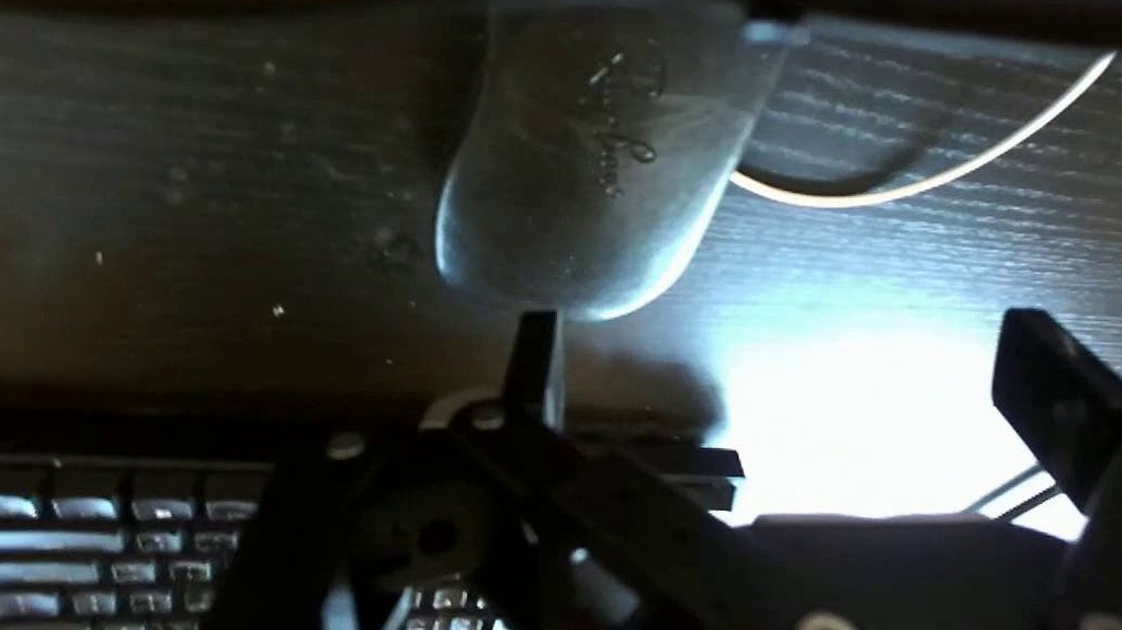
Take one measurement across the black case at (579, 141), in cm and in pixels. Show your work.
True size: about 7.4 cm
Opposite edges: (474, 110), (725, 186)
Size in the image = sqrt((725 - 474)^2 + (186 - 110)^2) = 262 px
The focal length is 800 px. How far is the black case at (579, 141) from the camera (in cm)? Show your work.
Distance = focal length * true size / size in the image = 800 * 7.4 / 262 = 22.6 cm
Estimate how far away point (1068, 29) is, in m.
0.230
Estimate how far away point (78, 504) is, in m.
0.277
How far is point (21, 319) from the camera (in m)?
0.256
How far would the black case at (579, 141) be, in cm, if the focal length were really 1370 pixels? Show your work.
Distance = focal length * true size / size in the image = 1370 * 7.4 / 262 = 38.7 cm
